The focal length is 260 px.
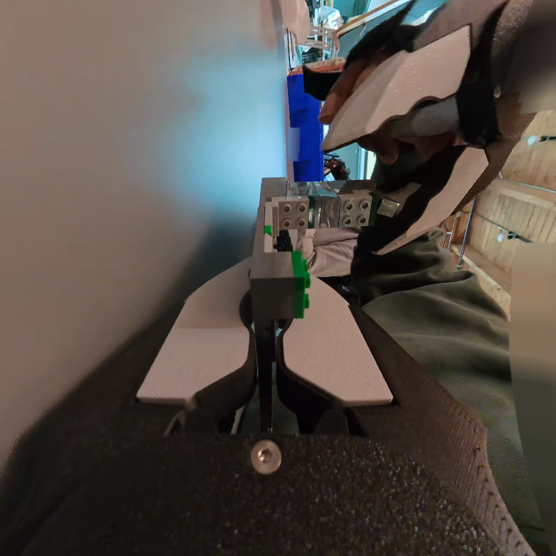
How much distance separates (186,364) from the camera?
0.070 meters

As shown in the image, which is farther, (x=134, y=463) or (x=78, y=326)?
(x=78, y=326)

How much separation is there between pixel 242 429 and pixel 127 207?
0.181m

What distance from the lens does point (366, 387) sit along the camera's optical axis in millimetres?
67

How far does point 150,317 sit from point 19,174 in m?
0.061

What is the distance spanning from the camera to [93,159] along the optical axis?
0.079 metres

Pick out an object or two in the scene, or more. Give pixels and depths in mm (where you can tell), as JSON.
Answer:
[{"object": "green plate", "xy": [301, 285], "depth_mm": 79}, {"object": "lego build", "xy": [298, 235]}]

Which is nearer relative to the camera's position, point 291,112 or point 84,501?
point 84,501

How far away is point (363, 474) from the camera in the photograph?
0.047m

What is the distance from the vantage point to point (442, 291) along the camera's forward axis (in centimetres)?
38.9

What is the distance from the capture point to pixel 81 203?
0.075 m

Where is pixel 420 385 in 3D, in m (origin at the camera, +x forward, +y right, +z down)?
(0.069, 0.037, 0.028)

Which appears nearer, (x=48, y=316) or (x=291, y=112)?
(x=48, y=316)

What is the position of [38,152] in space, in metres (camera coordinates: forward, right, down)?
(0.064, -0.061, -0.032)

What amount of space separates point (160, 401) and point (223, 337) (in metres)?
0.024

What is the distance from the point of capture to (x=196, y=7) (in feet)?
0.490

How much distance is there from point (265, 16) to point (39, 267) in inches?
17.23

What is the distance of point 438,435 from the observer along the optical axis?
0.058 metres
